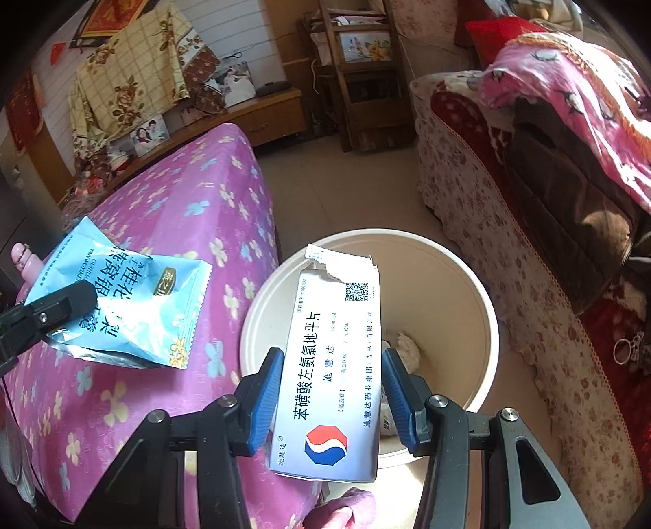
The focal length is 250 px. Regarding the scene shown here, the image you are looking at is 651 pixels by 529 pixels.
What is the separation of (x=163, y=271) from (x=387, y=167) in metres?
1.16

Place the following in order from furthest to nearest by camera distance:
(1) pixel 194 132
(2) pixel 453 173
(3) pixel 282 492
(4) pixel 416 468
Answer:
(1) pixel 194 132
(2) pixel 453 173
(4) pixel 416 468
(3) pixel 282 492

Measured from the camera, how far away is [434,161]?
62.1 centimetres

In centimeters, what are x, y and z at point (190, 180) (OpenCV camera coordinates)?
(-24.0, -18.4, 35.3)

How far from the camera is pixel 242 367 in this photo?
23.2 cm

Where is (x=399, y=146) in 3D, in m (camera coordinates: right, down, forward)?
(0.380, -0.769, 1.174)

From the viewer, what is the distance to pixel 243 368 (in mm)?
230

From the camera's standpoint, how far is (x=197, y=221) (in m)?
0.26

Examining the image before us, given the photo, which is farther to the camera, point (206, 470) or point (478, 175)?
point (478, 175)

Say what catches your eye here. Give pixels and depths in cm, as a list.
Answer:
- bin [467,285]: 24.0 cm
- torn medicine box [334,366]: 10.6 cm

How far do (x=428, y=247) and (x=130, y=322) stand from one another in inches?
11.41

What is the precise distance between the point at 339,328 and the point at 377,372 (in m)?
0.03

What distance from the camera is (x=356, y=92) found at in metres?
1.03

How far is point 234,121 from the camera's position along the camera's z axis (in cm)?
106.2

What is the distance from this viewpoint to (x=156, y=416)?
0.06 m

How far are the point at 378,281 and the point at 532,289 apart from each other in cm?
41.5

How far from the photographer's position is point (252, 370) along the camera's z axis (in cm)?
23.4

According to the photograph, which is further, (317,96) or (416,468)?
(317,96)
